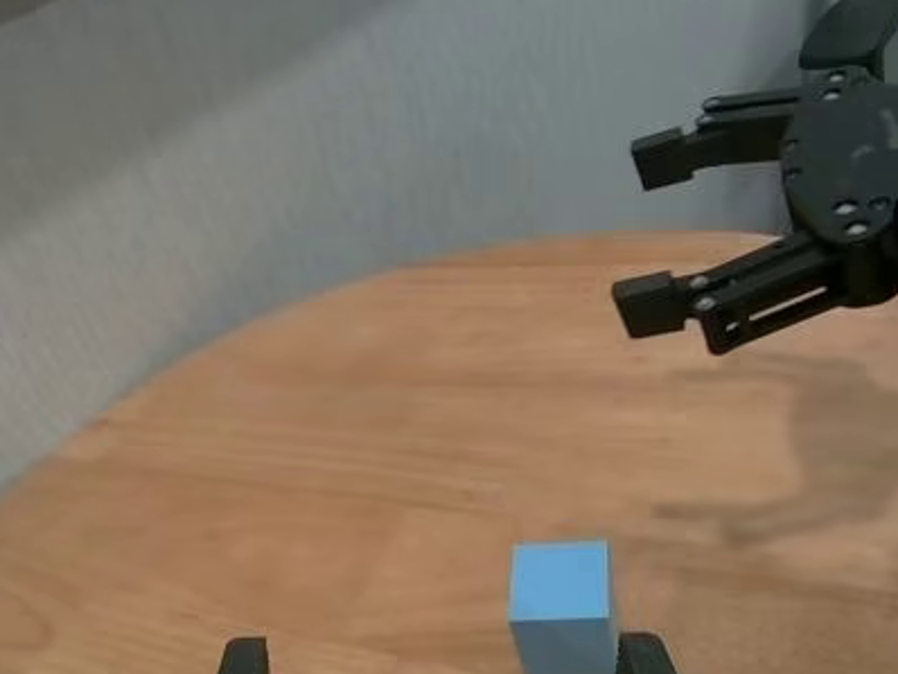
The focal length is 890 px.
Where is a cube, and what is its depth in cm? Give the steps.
Location: (560, 600)
Opposite edges: (513, 627), (614, 627)
Apparent size = 614 − 513 = 101 px
True size ≈ 3.0 cm
Distance from the camera = focal length × true size / apparent size = 890 × 3.0 / 101 = 26.4 cm
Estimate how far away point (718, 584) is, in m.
0.323
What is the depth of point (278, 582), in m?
0.388
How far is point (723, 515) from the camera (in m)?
0.348
